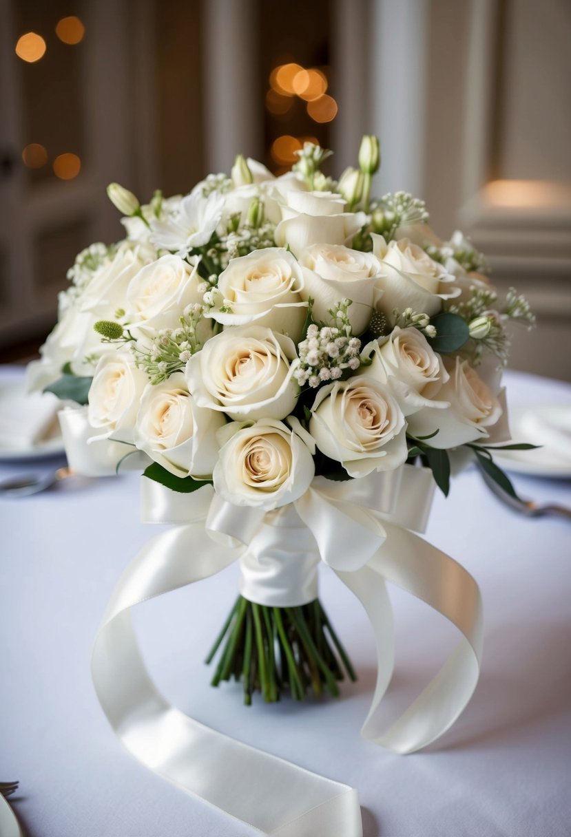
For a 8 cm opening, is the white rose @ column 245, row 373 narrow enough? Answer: Yes.
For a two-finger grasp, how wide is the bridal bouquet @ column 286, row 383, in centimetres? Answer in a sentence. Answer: The estimated width of the bridal bouquet @ column 286, row 383 is 27.0 cm.
